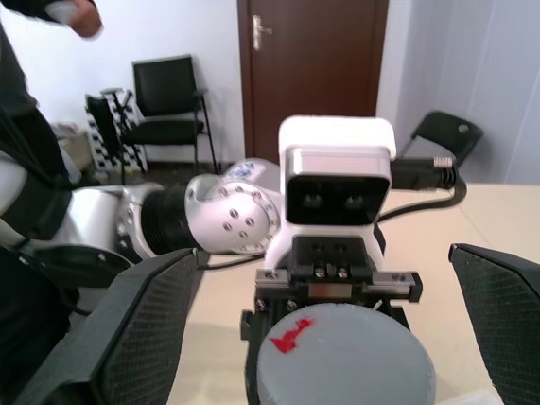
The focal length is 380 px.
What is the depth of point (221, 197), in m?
0.260
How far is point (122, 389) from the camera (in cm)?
6.1
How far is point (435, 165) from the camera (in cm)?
17.1
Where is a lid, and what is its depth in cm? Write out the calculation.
Pixel: (344, 370)
Endpoints: (256, 379), (435, 379)
Size in pixels = 435 - 256 = 179 px
Physical size ≈ 4.6 cm
Distance from the camera = focal length × physical size / size in pixels = 380 × 4.6 / 179 = 9.8 cm
